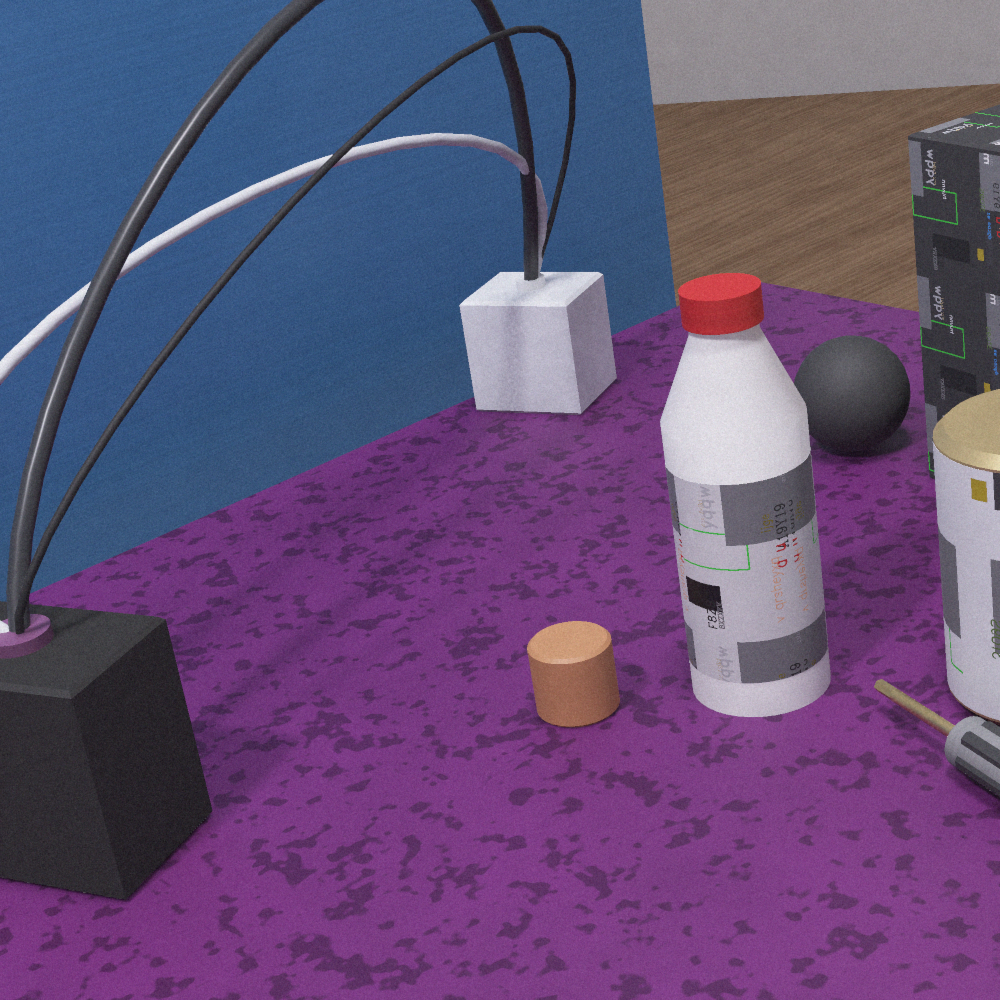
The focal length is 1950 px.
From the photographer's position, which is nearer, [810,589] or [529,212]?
[810,589]

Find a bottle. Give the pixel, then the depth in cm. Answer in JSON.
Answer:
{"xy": [743, 509], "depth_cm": 71.4}

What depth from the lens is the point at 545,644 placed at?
2.504ft

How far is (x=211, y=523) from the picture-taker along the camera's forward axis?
1.000 m

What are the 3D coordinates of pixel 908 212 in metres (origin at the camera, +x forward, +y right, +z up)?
(3.371, 0.705, 0.496)

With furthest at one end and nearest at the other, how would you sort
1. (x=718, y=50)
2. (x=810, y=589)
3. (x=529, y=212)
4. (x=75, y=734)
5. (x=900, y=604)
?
(x=718, y=50), (x=529, y=212), (x=900, y=604), (x=810, y=589), (x=75, y=734)

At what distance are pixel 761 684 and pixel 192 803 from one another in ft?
0.719

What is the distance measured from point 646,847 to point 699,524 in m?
0.122

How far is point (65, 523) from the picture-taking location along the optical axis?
1043 millimetres

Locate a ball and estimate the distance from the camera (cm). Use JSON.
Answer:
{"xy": [853, 392], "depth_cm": 92.9}

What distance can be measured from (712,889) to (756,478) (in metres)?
0.150

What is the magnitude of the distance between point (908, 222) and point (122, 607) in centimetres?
260.3

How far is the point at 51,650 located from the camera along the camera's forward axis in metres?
0.695

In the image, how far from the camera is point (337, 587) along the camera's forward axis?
35.79 inches

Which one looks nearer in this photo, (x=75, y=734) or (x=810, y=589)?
(x=75, y=734)

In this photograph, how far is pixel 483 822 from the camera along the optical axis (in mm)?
711

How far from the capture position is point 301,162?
1.089m

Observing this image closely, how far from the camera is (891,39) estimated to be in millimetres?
4131

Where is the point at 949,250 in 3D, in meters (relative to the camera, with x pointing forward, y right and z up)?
(0.858, 0.197, 0.110)
